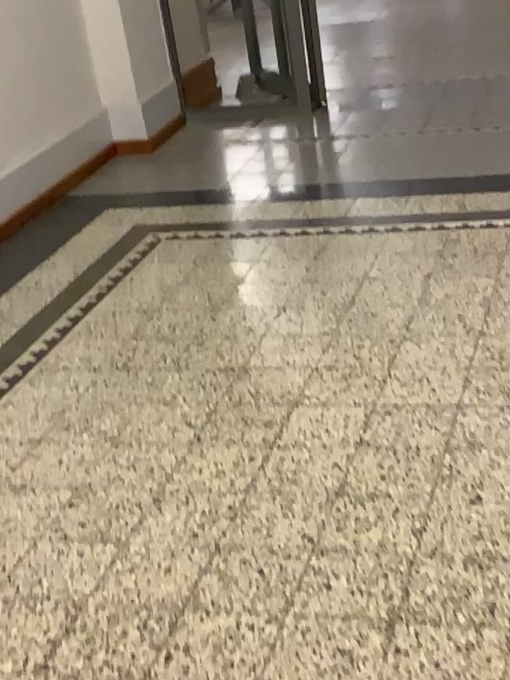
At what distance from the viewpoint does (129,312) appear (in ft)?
11.8

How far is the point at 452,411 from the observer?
2.73m

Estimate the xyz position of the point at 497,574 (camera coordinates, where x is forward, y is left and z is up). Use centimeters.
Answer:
(215, -44, -43)

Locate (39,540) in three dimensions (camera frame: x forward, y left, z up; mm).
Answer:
(2497, 450, -420)

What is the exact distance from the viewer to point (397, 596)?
7.02 feet

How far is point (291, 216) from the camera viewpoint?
424 centimetres

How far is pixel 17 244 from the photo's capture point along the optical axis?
4357 mm

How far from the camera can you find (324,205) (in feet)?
14.1

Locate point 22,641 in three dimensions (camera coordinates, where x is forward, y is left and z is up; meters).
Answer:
(2.18, 0.42, -0.55)

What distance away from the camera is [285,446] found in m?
2.71

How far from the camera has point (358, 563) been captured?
226cm

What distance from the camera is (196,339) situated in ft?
10.9
